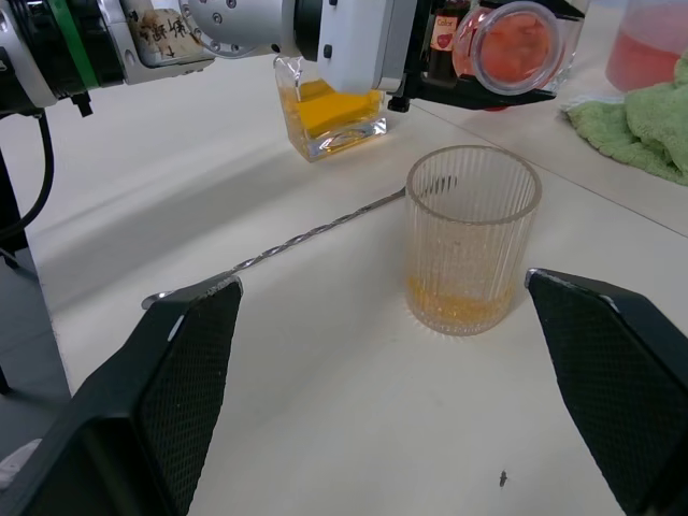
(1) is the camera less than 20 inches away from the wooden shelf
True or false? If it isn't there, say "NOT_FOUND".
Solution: NOT_FOUND
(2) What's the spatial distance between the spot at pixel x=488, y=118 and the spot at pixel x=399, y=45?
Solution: Close to 10.6 inches.
